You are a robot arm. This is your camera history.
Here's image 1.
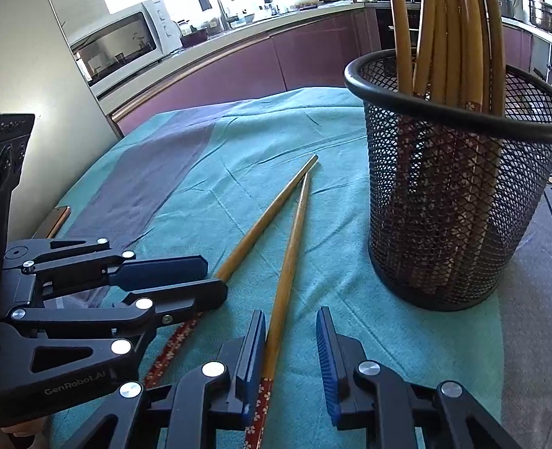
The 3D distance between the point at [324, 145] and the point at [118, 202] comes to 8.3in.
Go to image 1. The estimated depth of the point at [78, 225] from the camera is 10.1in.
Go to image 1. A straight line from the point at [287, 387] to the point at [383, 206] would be 3.3in long.
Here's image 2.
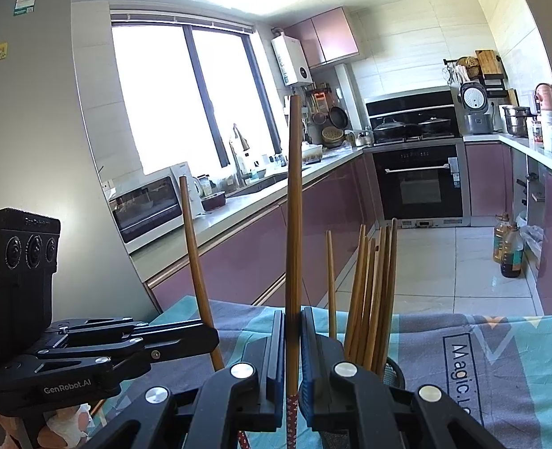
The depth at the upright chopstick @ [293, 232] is 4.2in.
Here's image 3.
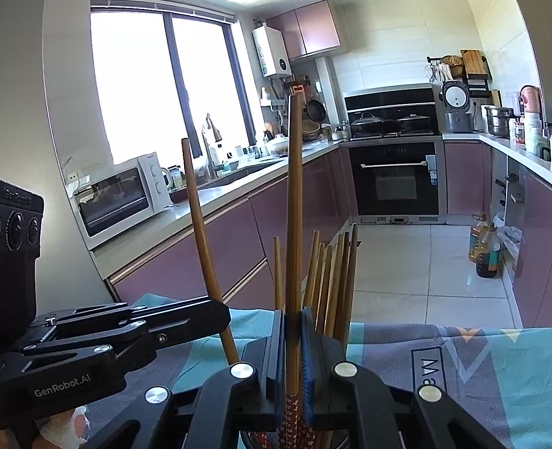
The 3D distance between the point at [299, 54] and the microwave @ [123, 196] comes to 84.1in.
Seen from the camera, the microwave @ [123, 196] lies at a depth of 33.3in.
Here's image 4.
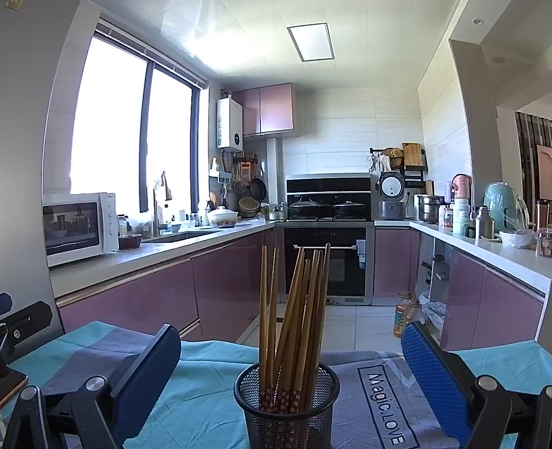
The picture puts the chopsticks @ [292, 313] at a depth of 9.5in.
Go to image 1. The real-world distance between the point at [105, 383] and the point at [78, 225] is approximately 10.4in.
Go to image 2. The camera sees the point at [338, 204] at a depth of 69.0in.
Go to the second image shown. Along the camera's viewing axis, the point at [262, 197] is 43.8in out.
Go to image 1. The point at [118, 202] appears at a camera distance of 10.0in.
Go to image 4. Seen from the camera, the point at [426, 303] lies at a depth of 57.5in.
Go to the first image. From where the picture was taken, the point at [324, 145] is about 8.3in away.
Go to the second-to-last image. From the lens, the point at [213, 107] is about 76.1in away.
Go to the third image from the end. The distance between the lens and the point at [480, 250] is 58.6in.
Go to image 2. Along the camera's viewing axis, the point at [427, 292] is 52.8in out.
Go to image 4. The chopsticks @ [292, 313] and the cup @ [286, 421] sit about 4.2in from each other.
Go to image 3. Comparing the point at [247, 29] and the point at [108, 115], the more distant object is the point at [247, 29].
